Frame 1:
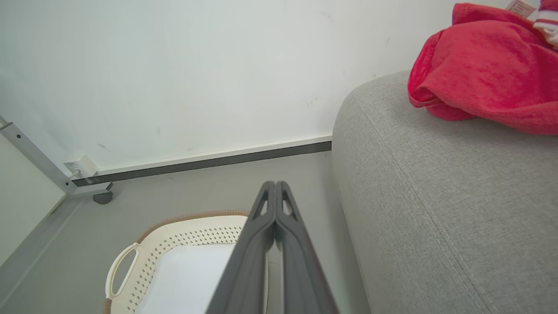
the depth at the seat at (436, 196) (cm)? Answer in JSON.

{"value_cm": 20.2}

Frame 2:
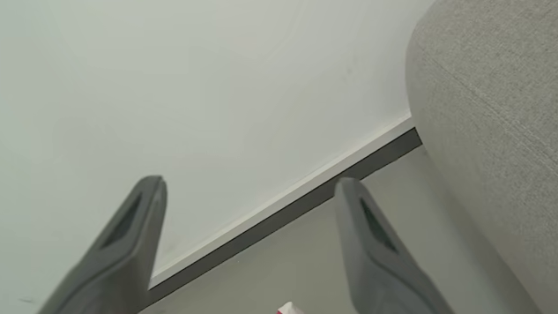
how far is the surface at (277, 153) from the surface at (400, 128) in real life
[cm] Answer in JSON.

{"value_cm": 22.2}

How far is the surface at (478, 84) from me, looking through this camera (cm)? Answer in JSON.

{"value_cm": 32.5}

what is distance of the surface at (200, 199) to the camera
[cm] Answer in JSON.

{"value_cm": 81.9}

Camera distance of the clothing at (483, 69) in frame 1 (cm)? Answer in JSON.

{"value_cm": 19.4}

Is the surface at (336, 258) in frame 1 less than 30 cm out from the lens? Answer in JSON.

{"value": false}

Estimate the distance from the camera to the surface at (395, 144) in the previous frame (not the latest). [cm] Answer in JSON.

{"value_cm": 27.1}

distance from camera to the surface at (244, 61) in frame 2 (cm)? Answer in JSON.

{"value_cm": 68.1}

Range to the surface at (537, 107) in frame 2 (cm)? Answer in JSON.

{"value_cm": 27.1}

